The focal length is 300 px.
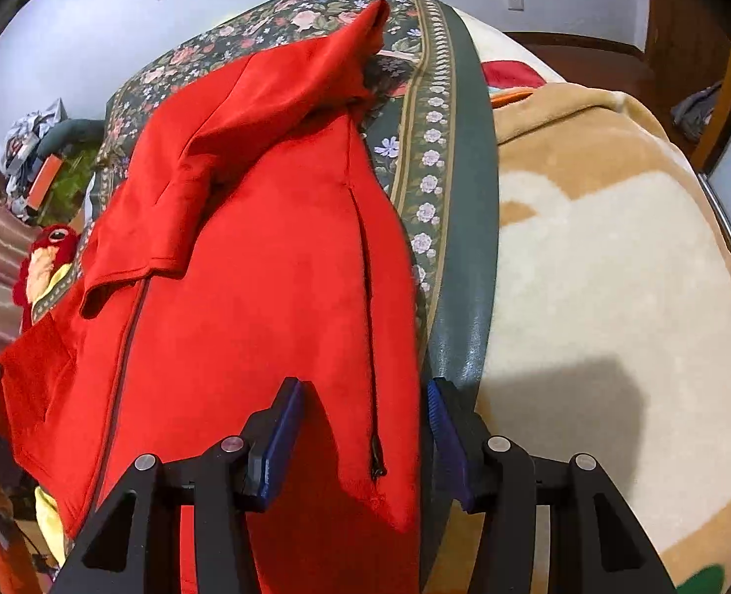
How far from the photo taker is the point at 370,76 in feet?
0.69

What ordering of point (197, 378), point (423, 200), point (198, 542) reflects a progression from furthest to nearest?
point (423, 200), point (197, 378), point (198, 542)

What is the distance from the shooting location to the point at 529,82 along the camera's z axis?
214 mm

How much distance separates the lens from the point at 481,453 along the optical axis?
7.1 cm

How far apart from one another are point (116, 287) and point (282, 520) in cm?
24.3

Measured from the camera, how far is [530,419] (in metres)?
0.10

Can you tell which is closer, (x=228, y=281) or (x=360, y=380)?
(x=360, y=380)

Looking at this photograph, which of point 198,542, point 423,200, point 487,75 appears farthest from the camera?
point 487,75

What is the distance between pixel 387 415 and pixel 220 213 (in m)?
0.15

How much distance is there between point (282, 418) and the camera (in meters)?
0.09

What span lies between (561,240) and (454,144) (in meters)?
0.09

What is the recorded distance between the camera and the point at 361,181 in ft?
0.50

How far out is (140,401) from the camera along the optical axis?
0.448 feet

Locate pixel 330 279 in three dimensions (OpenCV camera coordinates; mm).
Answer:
(-15, -7, 129)

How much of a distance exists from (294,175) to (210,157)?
0.06m

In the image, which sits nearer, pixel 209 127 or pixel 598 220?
pixel 598 220

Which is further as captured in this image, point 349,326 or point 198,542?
point 349,326

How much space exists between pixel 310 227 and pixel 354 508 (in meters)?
0.12

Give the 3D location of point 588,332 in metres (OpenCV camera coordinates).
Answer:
(0.089, 0.013, 0.097)

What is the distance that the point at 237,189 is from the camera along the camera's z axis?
17.3 centimetres

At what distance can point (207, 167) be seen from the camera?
0.16 metres

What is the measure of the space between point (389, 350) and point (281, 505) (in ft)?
0.24

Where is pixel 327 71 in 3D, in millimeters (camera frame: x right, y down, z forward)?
(-24, -148, 157)
